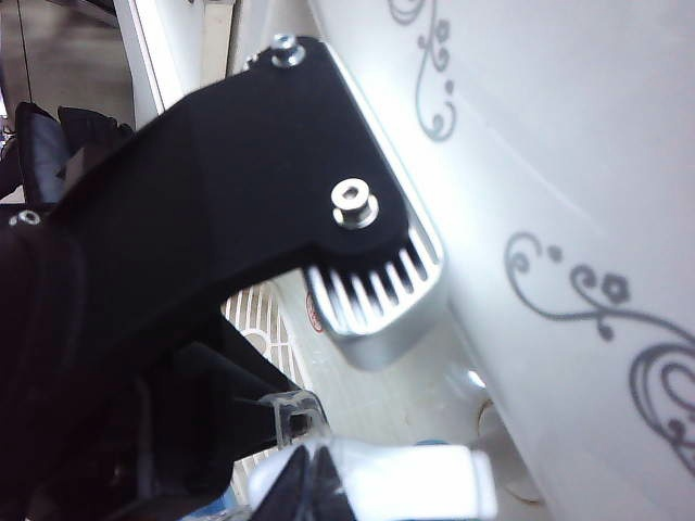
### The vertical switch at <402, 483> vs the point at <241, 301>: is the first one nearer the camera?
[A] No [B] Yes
[B] Yes

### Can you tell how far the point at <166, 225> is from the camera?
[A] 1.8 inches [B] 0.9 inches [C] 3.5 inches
[C] 3.5 inches

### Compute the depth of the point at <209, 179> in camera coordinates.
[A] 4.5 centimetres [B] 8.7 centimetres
[B] 8.7 centimetres

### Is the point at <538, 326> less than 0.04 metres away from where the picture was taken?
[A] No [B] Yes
[A] No

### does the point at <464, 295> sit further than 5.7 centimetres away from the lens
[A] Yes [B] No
[A] Yes

